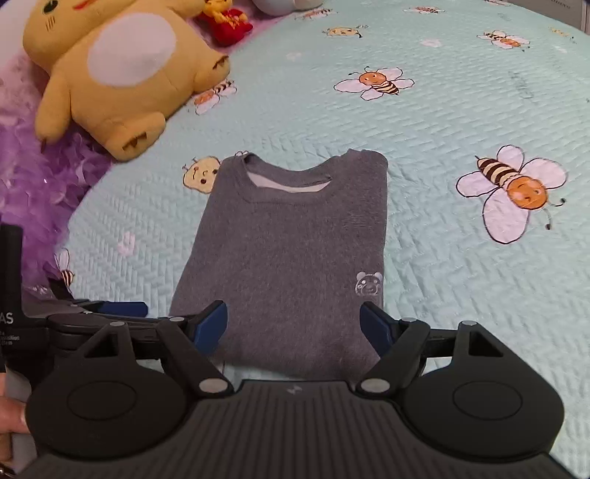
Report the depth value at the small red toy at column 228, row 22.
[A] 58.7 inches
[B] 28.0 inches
B
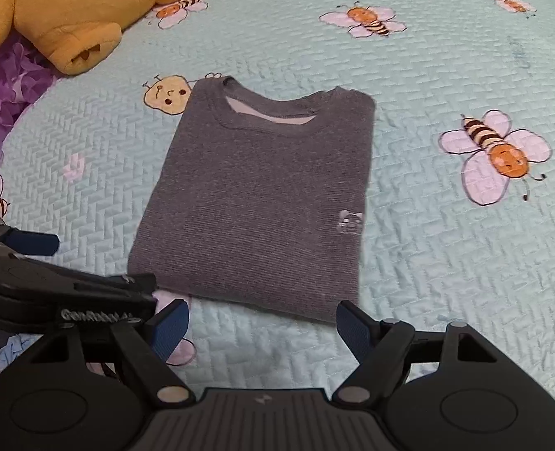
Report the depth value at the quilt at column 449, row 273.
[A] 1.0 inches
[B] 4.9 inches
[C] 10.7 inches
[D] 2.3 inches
C
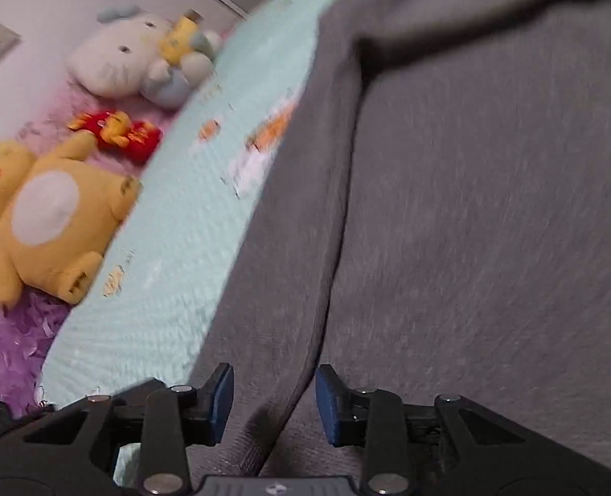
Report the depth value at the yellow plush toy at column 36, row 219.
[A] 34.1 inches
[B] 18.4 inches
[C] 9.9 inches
A
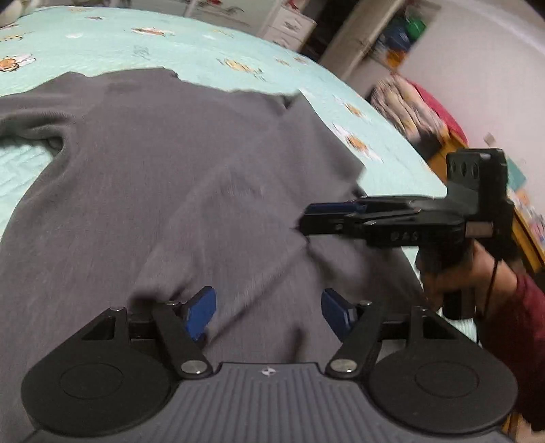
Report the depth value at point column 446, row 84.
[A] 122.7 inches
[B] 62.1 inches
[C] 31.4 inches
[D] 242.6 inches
B
